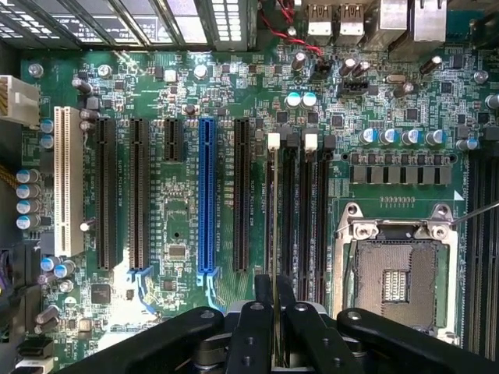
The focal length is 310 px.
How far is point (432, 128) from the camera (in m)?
0.187
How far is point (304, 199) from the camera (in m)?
0.186
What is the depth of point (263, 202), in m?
0.188
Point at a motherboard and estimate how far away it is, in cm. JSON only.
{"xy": [199, 173], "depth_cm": 18.1}
